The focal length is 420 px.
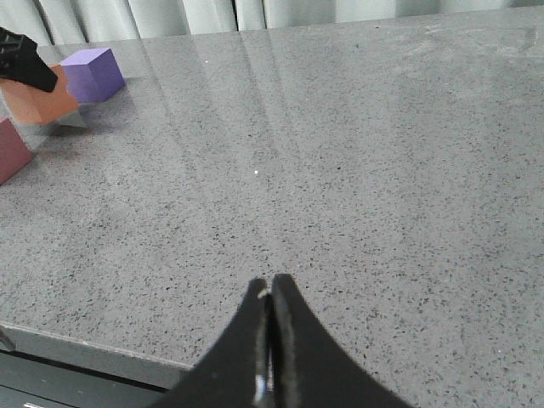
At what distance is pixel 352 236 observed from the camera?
1.081 feet

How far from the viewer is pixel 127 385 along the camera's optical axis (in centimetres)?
30.9

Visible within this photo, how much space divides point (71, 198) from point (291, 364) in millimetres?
429

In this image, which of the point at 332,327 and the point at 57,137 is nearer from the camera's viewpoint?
the point at 332,327

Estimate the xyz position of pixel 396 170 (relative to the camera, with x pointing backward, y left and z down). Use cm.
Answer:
(-38.3, -11.6, -2.2)

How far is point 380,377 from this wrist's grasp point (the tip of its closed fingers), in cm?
15.7

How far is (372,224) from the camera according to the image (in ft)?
1.100

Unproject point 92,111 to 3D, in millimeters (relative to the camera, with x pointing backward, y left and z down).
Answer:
(-613, 257, -120)

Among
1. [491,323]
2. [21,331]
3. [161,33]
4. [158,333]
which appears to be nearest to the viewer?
[491,323]

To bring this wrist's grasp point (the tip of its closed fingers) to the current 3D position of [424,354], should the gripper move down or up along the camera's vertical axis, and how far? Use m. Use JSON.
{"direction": "down", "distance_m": 0.062}

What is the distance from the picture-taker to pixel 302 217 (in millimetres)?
357

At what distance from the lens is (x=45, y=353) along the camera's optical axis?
325 millimetres

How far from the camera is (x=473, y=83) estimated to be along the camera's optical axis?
478 millimetres

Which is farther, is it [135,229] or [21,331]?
[135,229]

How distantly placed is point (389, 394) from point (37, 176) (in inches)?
20.56

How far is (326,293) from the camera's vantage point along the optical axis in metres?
0.292

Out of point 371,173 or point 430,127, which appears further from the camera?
point 430,127

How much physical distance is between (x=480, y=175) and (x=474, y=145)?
4.5cm

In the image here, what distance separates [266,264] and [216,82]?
1.237 feet

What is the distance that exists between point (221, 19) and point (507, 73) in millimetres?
501

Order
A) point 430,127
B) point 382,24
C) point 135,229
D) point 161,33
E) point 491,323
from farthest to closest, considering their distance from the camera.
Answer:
point 161,33
point 382,24
point 430,127
point 135,229
point 491,323

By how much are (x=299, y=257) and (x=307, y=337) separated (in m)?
0.243

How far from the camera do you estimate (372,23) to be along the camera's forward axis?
686 millimetres

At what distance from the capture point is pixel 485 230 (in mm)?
310

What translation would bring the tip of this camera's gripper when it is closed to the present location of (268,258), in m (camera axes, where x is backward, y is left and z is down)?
(-0.211, 0.004, 0.019)

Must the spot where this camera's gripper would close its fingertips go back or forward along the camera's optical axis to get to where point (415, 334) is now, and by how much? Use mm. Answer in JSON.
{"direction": "forward", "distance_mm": 141}

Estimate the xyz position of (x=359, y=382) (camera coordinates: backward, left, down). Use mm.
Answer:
(-66, -14, 30)
